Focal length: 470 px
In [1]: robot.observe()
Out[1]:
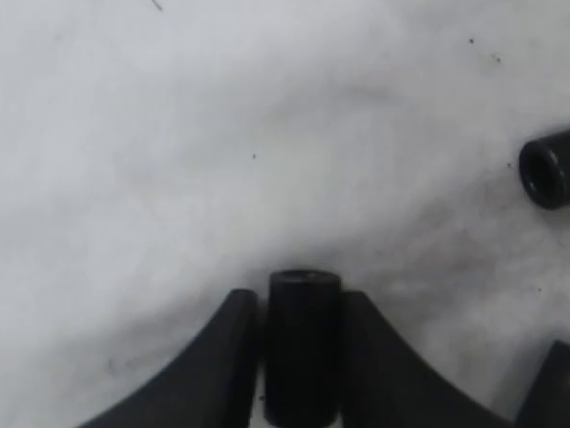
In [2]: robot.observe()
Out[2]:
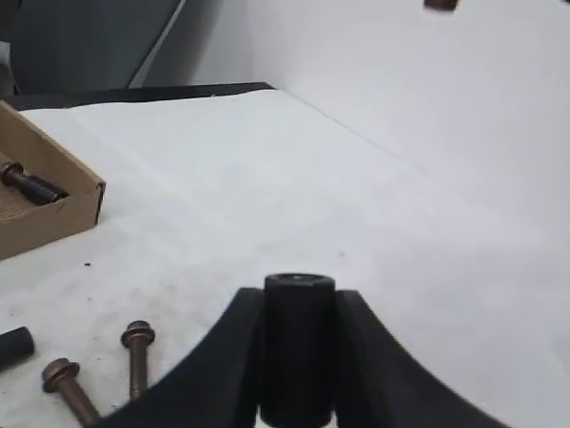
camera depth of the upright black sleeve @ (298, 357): 103 millimeters.
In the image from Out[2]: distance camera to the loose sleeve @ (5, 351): 257 millimeters.
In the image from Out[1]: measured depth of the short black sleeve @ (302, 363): 103 millimeters.
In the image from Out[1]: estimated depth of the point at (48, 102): 119 millimeters.
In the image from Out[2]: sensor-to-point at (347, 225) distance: 492 millimeters.
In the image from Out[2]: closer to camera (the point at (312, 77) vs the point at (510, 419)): The point at (510, 419).
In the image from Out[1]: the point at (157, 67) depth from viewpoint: 118 millimeters.
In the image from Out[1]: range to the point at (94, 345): 119 millimeters.
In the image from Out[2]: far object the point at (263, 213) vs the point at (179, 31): The point at (179, 31).
